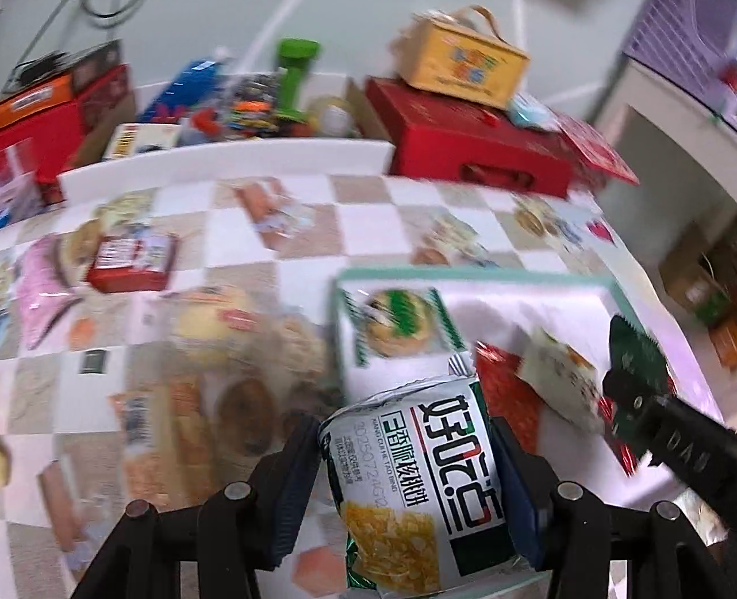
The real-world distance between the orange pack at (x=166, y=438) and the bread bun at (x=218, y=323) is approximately 7.2 cm.
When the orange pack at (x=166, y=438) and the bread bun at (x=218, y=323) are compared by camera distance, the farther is the bread bun.
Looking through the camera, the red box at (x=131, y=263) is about 22.9 cm away.
